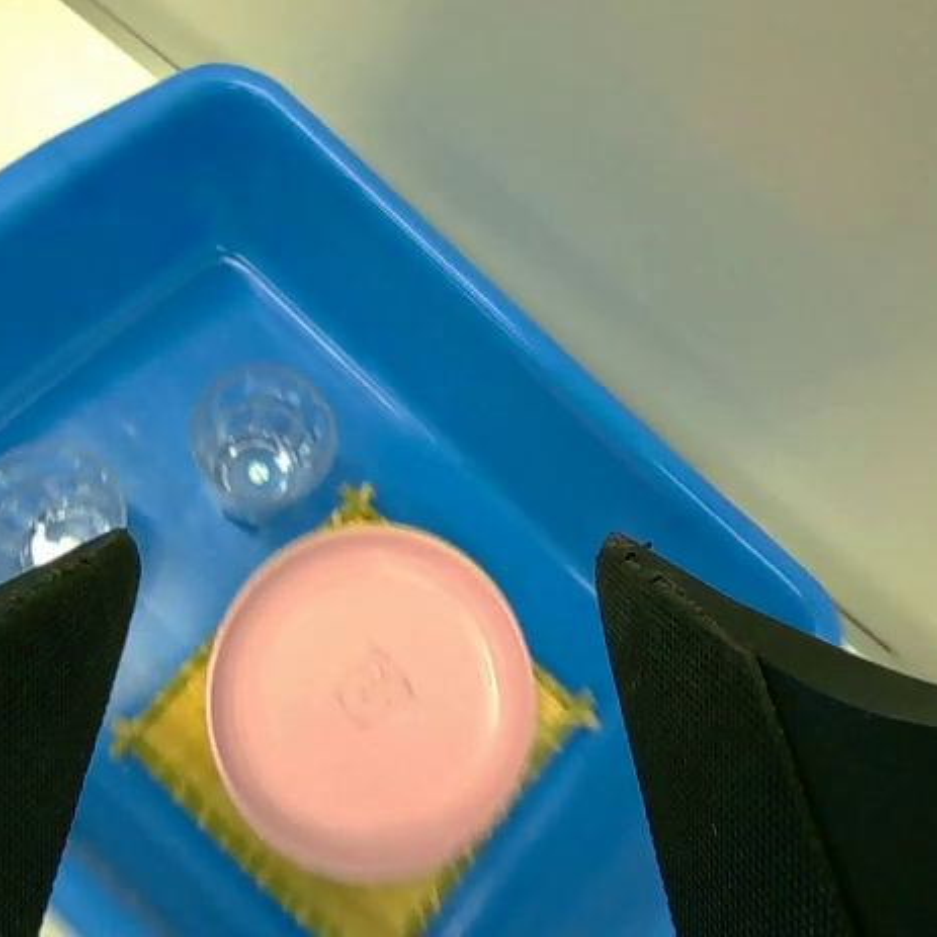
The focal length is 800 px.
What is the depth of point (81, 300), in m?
0.495
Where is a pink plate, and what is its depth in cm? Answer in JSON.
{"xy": [371, 689], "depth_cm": 49.5}
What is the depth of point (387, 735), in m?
0.487
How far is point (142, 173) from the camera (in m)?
0.461
